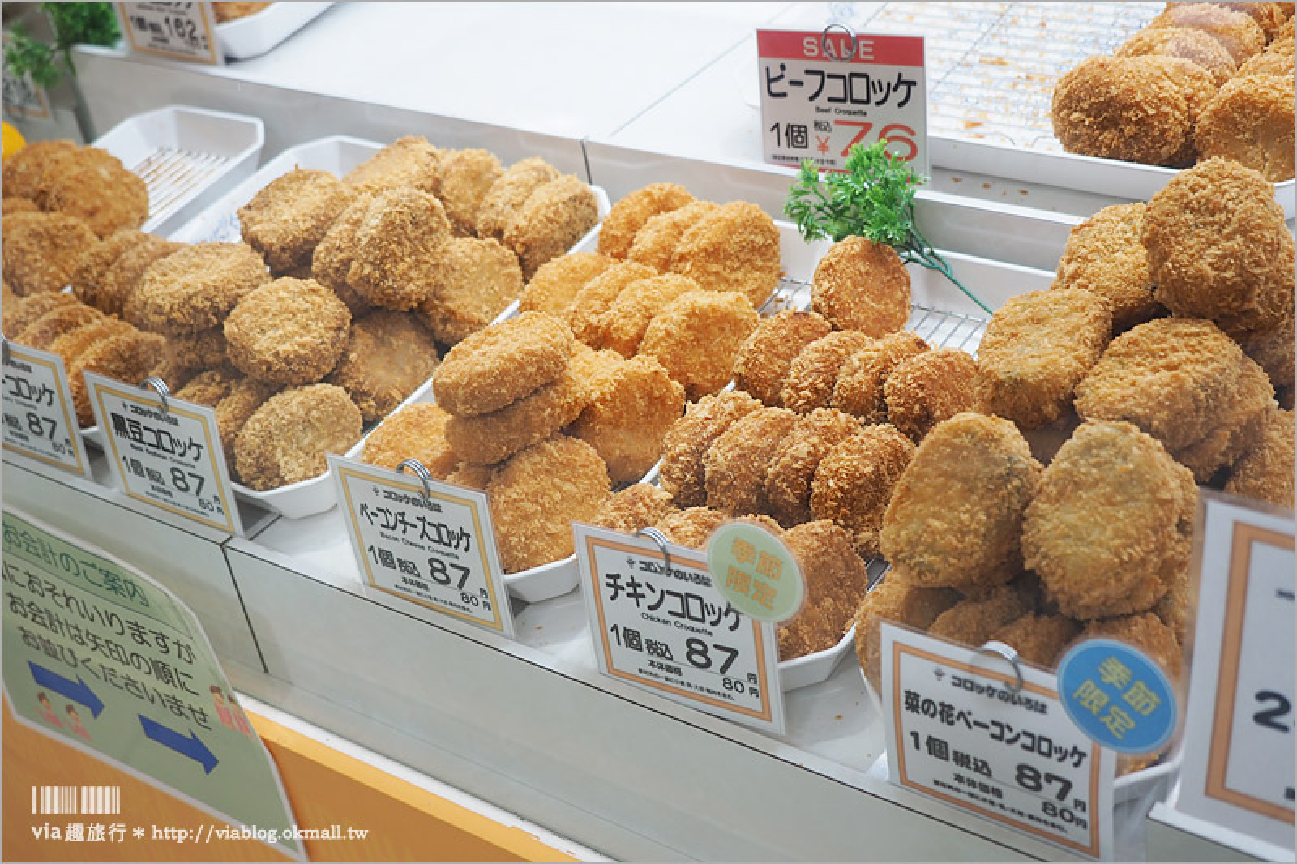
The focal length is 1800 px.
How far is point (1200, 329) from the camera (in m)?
0.80
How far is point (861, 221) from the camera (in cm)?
108.4
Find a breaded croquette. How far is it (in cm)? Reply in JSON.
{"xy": [962, 504], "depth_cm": 77.5}
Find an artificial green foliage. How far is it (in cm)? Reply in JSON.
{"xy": [866, 206], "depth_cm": 107.6}
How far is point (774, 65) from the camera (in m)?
1.15
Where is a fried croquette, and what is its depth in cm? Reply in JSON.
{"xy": [1109, 522], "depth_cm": 74.5}
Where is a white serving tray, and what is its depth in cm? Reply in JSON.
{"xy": [185, 158], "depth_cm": 150.7}
